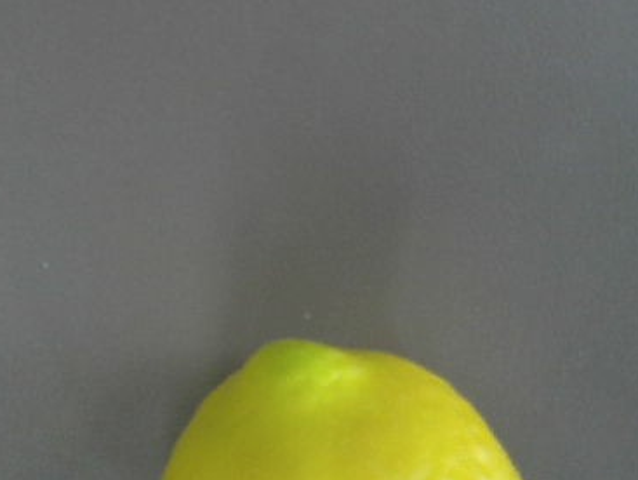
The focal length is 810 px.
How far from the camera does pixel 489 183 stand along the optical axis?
150mm

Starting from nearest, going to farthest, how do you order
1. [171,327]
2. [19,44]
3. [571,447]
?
[19,44]
[171,327]
[571,447]

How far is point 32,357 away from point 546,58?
108mm

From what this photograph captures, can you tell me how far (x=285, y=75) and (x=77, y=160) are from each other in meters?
0.039

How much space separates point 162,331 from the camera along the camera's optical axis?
0.496 feet

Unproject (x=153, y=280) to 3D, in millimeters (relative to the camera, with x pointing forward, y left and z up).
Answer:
(148, 30, -8)

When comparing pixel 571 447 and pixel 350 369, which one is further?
pixel 571 447

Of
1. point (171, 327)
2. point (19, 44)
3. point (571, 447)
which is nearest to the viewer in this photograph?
point (19, 44)

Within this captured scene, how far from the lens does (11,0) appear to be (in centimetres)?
12.7

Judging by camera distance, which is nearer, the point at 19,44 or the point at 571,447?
the point at 19,44

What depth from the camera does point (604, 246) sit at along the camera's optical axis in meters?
0.157

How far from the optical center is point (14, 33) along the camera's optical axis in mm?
129

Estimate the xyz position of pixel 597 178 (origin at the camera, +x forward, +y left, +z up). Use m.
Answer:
(0.152, -0.050, 0.011)

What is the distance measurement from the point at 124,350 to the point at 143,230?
0.024 metres

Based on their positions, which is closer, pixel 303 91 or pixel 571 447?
pixel 303 91

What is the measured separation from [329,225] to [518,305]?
4.0 centimetres

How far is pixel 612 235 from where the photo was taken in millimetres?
157

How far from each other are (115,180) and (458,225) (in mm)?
63

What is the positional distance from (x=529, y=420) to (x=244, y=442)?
0.064 meters

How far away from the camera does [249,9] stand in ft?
0.437

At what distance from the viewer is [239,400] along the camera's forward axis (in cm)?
14.0

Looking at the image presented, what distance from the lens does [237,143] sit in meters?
0.141

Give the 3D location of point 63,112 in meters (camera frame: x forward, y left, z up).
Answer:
(0.135, 0.044, 0.022)
